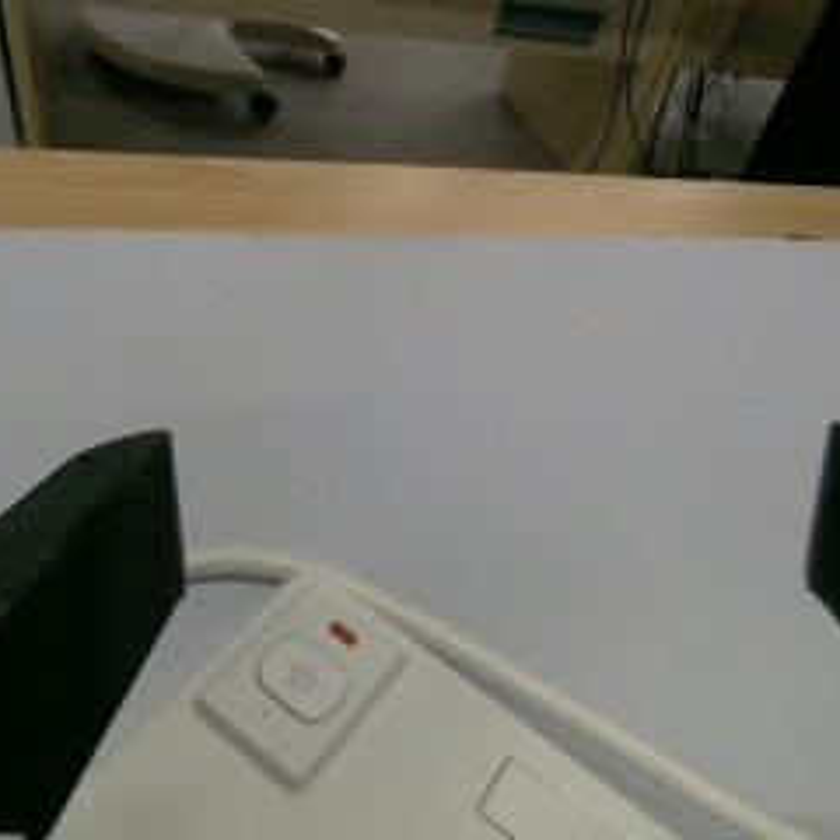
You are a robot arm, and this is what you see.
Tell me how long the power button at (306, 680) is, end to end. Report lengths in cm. Maybe 1.7 cm.
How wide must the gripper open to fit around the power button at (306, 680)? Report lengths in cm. It's about 1.2 cm across.
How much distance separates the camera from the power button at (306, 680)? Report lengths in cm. It's about 15.9 cm away.
